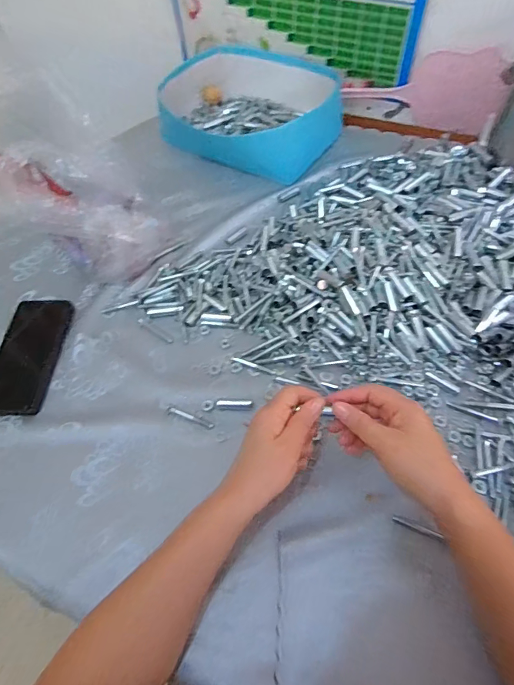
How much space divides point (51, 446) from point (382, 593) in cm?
36.6

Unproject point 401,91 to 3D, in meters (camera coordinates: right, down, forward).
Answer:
(0.261, -0.455, 0.778)

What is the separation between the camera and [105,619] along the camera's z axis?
1.086 ft

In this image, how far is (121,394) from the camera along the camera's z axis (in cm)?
50.7

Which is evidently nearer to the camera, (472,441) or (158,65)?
(472,441)

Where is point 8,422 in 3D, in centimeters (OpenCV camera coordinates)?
(-28.3, 9.1, 48.8)

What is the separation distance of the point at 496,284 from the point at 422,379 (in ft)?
0.497

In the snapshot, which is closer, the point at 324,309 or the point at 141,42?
the point at 324,309

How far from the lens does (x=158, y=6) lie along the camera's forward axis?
0.909 meters

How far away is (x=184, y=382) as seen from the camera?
1.670ft

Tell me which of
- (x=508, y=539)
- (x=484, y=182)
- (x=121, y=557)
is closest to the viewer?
(x=508, y=539)

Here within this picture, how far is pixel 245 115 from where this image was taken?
2.540 feet

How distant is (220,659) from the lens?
0.357 m

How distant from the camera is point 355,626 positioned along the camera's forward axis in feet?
1.217

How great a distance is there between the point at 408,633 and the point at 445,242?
1.441 ft

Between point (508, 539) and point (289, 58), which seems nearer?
point (508, 539)

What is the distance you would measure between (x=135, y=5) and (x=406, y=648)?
119.3 cm

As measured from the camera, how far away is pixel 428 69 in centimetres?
73.7

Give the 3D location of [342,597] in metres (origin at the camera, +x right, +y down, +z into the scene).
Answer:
(0.076, 0.228, 0.383)

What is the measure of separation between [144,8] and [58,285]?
701 mm

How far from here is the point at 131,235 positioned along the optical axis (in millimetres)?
555

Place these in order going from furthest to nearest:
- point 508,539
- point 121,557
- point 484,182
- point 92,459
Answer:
point 484,182 > point 92,459 > point 121,557 > point 508,539

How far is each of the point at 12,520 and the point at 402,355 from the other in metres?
0.455
